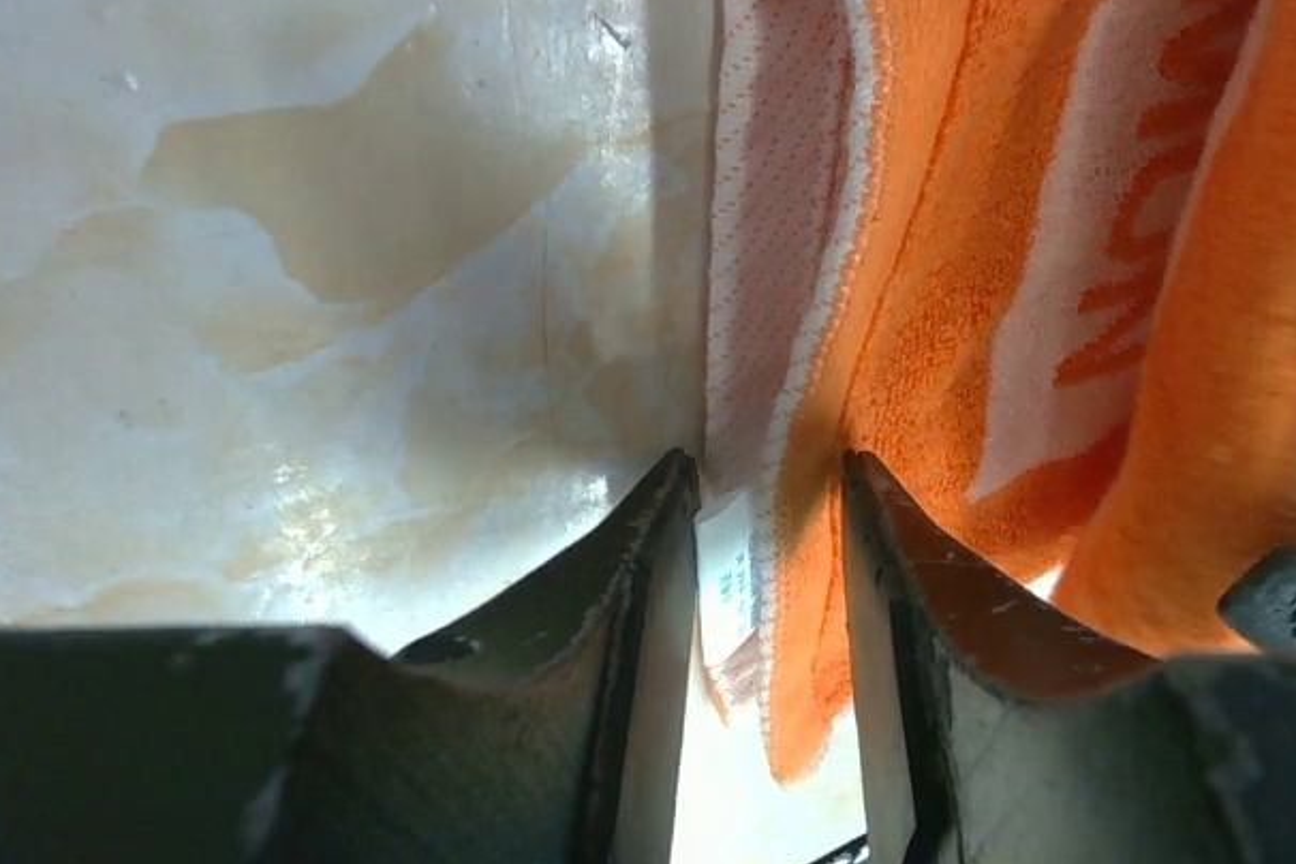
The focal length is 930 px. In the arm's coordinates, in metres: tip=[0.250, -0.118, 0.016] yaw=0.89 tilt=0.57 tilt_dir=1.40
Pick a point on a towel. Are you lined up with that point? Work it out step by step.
Towel: at (1083, 227)
Spot straight below the gripper: (768, 474)
Gap right in the image ≈ 0.060 m
Gap up in the image ≈ 0.031 m
Image right, in the arm's axes = (cos(yaw), sin(yaw)) = (cos(0.89), sin(0.89)) = (0.629, 0.777)
Image up, in the arm's axes = (-sin(yaw), cos(yaw)) = (-0.777, 0.629)
Move = gap right * image right + gap up * image up = 0.060 * (0.629, 0.777) + 0.031 * (-0.777, 0.629) = (0.014, 0.066) m
Goal = tip + move = (0.250, -0.118) + (0.014, 0.066) = (0.264, -0.052) m
Length of the move = sqrt(0.014^2 + 0.066^2) = 0.067 m
Lined up (within 0.02 m)? 0.067 >= 0.02, so no
